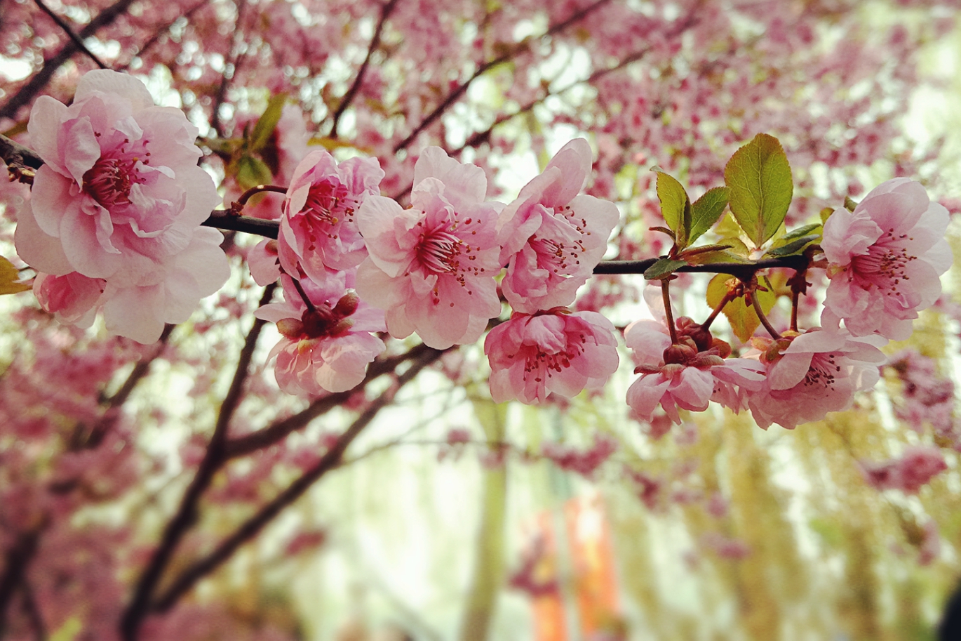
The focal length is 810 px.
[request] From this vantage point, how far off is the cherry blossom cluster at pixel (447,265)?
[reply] 15.3 centimeters
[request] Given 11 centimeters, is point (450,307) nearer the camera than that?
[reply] no
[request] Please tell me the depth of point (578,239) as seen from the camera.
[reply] 15.7 centimeters
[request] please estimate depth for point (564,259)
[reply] 15.4 centimeters
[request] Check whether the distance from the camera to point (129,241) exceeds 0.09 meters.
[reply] yes
